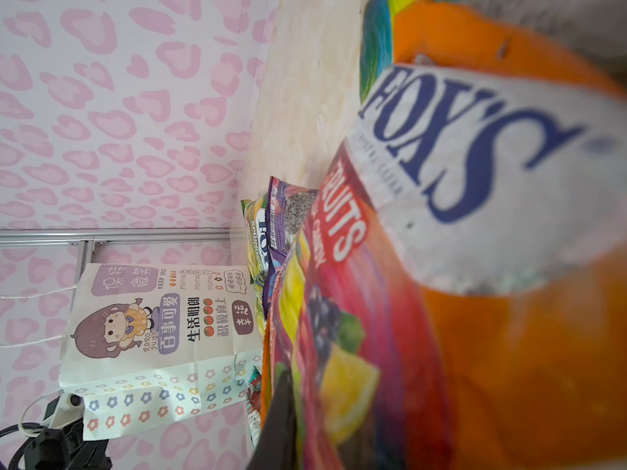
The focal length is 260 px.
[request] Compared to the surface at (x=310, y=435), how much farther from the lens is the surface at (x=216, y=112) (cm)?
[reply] Approx. 43.9 centimeters.
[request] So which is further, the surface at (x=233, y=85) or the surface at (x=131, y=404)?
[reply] The surface at (x=233, y=85).
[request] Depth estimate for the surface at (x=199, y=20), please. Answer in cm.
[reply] Approx. 37.1 centimeters.
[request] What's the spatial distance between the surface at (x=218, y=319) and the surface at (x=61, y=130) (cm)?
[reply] Approx. 44.2 centimeters.
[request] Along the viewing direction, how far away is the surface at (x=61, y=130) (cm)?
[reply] Approx. 47.6 centimeters.
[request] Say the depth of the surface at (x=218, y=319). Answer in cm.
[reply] Approx. 42.0 centimeters.
